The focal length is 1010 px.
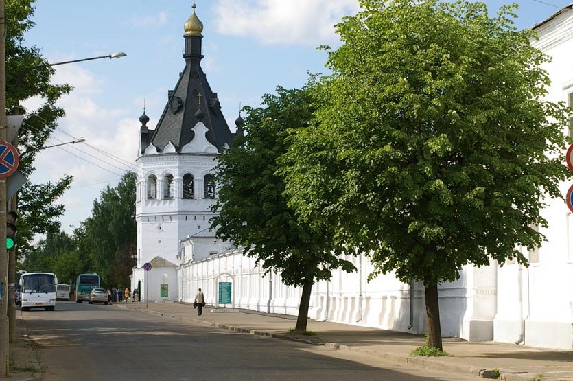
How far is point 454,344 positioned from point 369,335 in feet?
21.8

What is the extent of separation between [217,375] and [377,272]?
7830 millimetres

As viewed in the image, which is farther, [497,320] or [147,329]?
[147,329]

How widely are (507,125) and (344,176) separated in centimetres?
370

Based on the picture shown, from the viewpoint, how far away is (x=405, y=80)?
2174cm

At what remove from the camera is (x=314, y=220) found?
957 inches

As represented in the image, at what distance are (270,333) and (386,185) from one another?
15312 mm

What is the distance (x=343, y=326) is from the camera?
41542 millimetres

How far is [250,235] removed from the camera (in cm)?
3418

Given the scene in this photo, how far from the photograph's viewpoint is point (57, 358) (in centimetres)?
2430

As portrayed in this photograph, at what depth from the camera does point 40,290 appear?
71.0 metres

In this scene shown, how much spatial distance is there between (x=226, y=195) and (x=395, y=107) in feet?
45.8

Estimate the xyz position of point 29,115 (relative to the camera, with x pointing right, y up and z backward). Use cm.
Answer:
(-825, 240, -3219)

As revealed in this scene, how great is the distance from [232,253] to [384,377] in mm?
60151

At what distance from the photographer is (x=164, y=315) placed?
6071 cm

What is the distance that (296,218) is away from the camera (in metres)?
33.6

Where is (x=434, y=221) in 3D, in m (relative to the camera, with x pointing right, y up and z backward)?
(3.18, -0.67, -21.84)

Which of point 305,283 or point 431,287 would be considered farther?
point 305,283

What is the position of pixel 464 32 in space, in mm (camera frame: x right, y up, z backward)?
(3945, 3504, -22465)

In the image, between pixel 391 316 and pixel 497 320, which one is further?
pixel 391 316

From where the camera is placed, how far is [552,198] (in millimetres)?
22724

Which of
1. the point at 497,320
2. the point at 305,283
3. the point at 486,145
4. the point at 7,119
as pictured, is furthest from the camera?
the point at 305,283

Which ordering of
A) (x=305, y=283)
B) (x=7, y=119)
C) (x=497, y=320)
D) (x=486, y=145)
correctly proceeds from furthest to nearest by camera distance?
(x=305, y=283)
(x=497, y=320)
(x=486, y=145)
(x=7, y=119)
